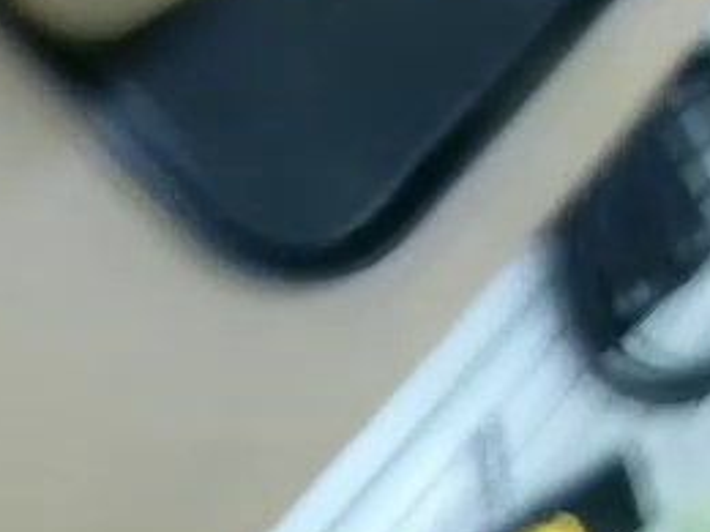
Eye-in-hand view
Distance from camera to the spot at (640, 36): does it exceed 90 centimeters? Return a boolean.
False

Distance from camera to the spot at (64, 426): does it exceed 10 centimeters? Return a boolean.
True

Distance from camera to the spot at (170, 476): does it exceed 71 centimeters? Return a boolean.
False

Distance from camera to the spot at (195, 530): does it exceed 19 centimeters? Return a boolean.
True

Distance from camera to the spot at (555, 91): does it exceed 79 centimeters? Return a boolean.
False

